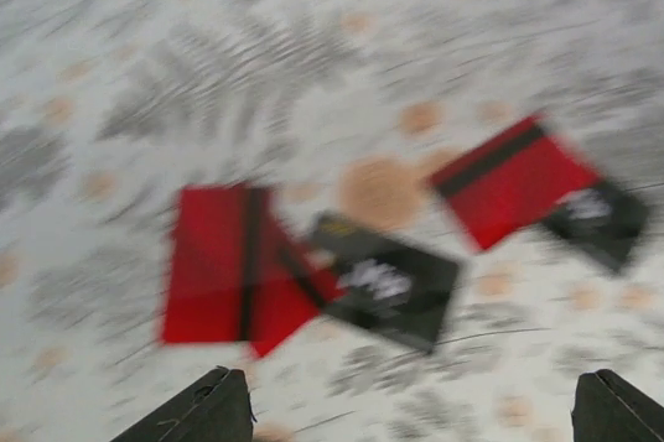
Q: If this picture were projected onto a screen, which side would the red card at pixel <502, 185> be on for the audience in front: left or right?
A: right
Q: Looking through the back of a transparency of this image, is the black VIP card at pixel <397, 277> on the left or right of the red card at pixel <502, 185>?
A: right
